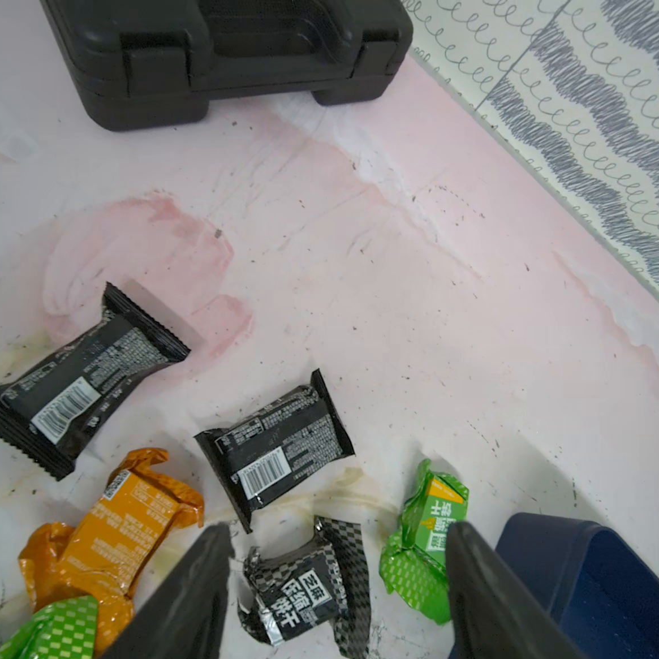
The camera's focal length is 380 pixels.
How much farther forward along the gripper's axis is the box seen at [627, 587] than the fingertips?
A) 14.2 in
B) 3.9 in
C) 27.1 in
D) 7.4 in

B) 3.9 in

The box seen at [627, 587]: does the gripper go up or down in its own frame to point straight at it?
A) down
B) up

A) down

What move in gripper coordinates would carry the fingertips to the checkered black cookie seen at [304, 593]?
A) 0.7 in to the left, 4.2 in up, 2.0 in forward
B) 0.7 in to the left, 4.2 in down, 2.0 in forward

B) 0.7 in to the left, 4.2 in down, 2.0 in forward

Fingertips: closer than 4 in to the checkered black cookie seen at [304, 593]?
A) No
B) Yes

A) No

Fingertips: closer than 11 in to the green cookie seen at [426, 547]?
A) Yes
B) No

A) Yes

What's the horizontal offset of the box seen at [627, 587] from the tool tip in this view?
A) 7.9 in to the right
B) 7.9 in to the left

A) 7.9 in to the right

